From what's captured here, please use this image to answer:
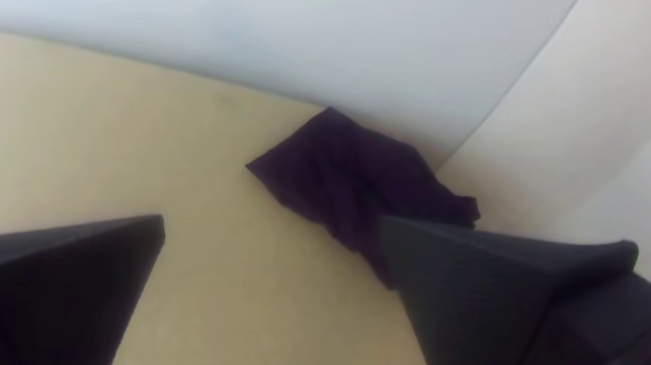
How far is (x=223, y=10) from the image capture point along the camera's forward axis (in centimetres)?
51.0

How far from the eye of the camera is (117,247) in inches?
2.87

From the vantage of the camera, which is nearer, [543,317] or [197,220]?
[543,317]

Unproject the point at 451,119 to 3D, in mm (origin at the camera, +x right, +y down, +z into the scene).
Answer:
(311, -144, 806)

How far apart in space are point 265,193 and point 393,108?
0.43 m

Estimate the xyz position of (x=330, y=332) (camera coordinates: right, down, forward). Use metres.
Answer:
(0.010, 0.168, 0.365)

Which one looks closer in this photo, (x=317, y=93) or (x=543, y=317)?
(x=543, y=317)

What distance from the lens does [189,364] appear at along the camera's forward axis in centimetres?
28.2

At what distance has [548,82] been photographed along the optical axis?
665mm

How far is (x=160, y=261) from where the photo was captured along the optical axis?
1.067ft

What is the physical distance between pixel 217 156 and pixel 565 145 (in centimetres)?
74.8

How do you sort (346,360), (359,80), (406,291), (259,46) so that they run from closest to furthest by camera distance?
1. (406,291)
2. (346,360)
3. (259,46)
4. (359,80)

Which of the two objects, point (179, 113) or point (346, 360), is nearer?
point (346, 360)

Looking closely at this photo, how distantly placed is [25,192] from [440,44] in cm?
71.7

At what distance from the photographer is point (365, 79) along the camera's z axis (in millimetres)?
674

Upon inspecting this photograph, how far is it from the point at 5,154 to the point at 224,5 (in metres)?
0.41

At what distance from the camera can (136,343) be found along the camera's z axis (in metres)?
0.27

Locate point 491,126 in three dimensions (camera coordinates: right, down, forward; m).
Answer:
(0.433, -0.129, 0.819)

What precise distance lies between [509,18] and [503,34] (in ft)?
0.13

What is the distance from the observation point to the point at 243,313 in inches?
13.22

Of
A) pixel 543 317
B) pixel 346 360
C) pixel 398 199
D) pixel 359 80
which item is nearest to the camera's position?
pixel 543 317

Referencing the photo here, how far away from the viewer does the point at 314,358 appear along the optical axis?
340 millimetres

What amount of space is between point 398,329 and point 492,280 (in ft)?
1.26
